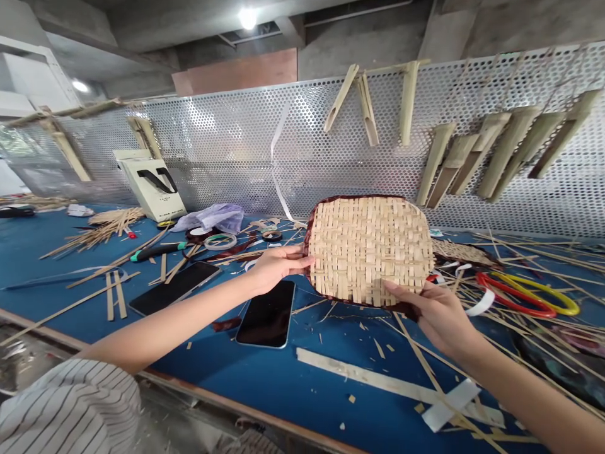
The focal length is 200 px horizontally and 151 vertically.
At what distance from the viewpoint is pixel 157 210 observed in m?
0.688

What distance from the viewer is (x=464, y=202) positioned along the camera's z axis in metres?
0.599

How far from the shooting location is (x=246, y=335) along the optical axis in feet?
1.097

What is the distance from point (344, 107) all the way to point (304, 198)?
33.5 centimetres

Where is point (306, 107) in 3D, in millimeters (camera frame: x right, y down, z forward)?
(8, -422, 528)

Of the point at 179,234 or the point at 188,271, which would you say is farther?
the point at 179,234

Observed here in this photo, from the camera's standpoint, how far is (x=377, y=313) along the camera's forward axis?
1.126ft

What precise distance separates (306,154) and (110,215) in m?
0.868

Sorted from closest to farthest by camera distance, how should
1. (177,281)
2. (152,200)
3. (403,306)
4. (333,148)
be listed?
(403,306), (177,281), (333,148), (152,200)

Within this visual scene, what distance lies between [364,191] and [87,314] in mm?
742

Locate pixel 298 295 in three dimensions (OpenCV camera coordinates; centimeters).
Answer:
(-1.0, 17.0, 37.3)

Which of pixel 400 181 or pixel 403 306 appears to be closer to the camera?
pixel 403 306

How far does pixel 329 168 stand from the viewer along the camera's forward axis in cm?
61.4

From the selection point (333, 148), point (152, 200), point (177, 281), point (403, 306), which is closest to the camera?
point (403, 306)

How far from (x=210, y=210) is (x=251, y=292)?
18.07 inches

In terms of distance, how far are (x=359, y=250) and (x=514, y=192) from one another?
54.3cm

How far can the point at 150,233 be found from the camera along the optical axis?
0.638 m

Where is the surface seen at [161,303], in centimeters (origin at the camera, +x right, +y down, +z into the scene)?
(-26.1, 18.8, 34.3)

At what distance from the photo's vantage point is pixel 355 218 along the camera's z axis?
32.4 cm

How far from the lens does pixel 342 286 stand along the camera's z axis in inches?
12.16

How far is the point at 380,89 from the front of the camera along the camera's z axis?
476mm

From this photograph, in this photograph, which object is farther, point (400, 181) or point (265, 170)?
point (265, 170)

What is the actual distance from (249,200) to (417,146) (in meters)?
0.585
